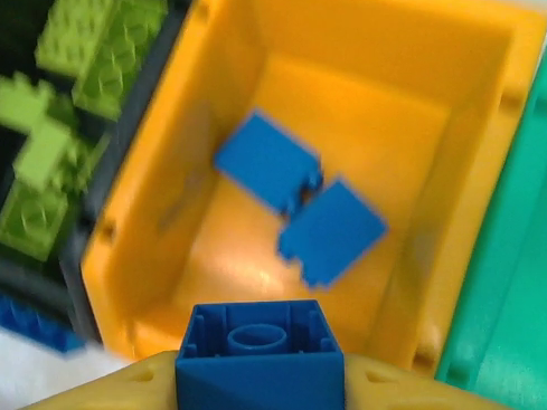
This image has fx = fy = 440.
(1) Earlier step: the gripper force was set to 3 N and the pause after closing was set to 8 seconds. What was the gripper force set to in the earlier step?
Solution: The gripper force was set to 3 N.
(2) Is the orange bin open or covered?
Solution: Open
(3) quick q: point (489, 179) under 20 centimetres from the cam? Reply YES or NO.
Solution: YES
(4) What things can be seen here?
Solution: Orange bin, blue bricks, green bricks, dark container, green object, gripper fingers
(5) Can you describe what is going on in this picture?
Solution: A gripper at the bottom of the view holds a toy building brick above an open orange bin with two more bricks lying inside. A dark container with green bricks is on the left, and a green surface or container is on the right. Most of the background is blurry.
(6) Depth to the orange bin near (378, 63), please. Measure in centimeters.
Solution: 20.2 centimetres
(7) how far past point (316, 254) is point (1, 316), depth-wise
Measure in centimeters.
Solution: 2.8 centimetres
